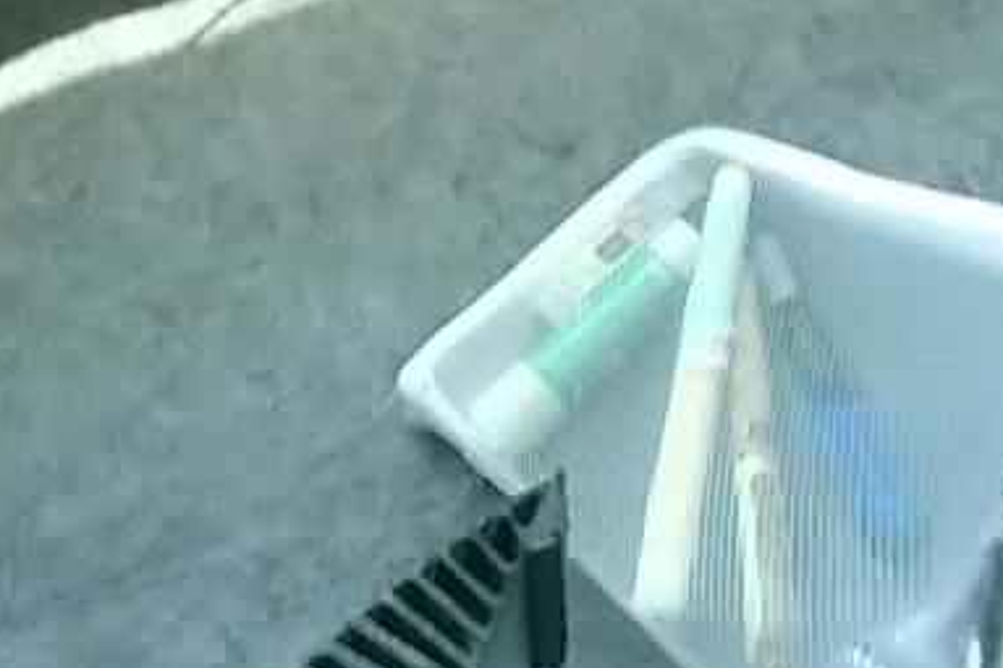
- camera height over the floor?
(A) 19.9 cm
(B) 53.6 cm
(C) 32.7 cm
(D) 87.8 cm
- (C)
